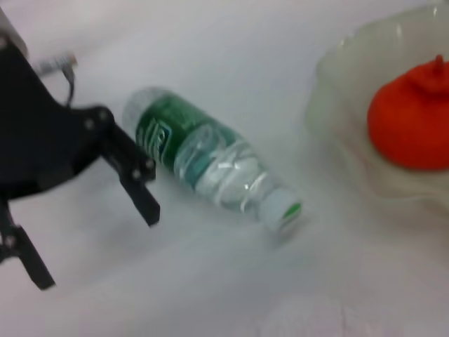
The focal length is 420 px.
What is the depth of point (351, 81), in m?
0.370
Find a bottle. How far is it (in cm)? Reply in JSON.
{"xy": [208, 156], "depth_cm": 31.7}
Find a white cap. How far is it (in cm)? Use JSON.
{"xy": [281, 206], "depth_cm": 29.3}
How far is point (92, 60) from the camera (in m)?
0.518
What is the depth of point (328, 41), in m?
0.457
